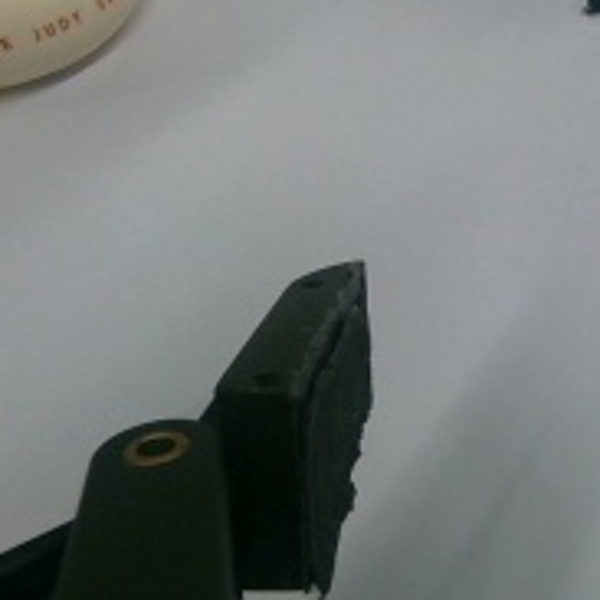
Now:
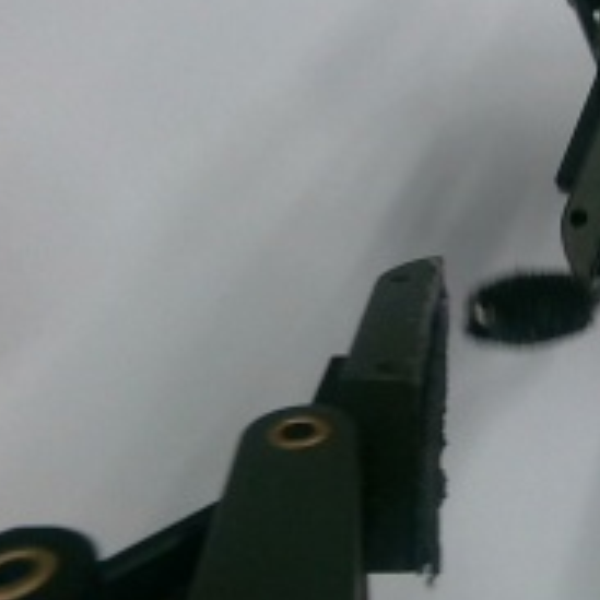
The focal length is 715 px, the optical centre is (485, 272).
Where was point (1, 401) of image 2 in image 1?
[237, 107]
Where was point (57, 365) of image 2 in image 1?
[285, 89]
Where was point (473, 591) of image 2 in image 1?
out of view
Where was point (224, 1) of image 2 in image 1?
out of view
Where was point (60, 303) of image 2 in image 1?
[291, 42]
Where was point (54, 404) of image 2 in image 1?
[281, 118]
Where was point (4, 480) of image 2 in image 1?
[237, 166]
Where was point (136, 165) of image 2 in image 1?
out of view
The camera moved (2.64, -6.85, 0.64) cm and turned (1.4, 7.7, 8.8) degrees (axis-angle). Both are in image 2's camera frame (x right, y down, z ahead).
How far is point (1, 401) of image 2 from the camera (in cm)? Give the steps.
Match in image 1: (237, 107)
Lens distortion: small
With the camera's turn undone = (237, 107) rotated by (-1.4, -7.7, -8.8) degrees = (102, 165)
Shift in y = 165 - 401 = -236 px
Pixels from centre = 165 - 272 = -107 px
Depth = (focal length * move down - pixels from centre * move ahead) / shift = (715 * (-6.85) - (-107) * 0.64) / (-236) = (-4897.75 - (-68.48)) / (-236) = -4829.27 / (-236) = 20.5 cm
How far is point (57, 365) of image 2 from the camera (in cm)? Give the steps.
Match in image 1: (285, 89)
Lens distortion: small
With the camera's turn undone = (285, 89) rotated by (-1.4, -7.7, -8.8) degrees = (152, 140)
Shift in y = 140 - 365 = -225 px
Pixels from centre = 140 - 272 = -132 px
Depth = (focal length * move down - pixels from centre * move ahead) / shift = (715 * (-6.85) - (-132) * 0.64) / (-225) = (-4897.75 - (-84.48)) / (-225) = -4813.27 / (-225) = 21.4 cm
